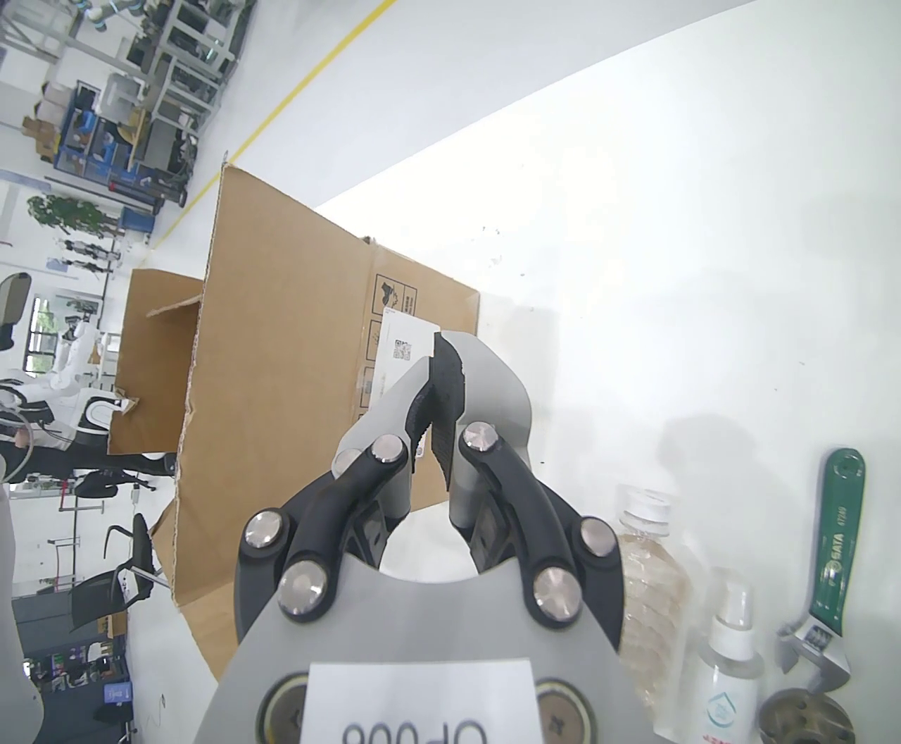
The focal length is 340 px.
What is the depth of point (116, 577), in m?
2.03
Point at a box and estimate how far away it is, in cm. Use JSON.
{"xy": [281, 338], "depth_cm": 20.2}
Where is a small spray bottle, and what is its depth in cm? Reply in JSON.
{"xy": [731, 663], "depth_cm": 18.8}
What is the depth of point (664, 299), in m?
0.27
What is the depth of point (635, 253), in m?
0.28
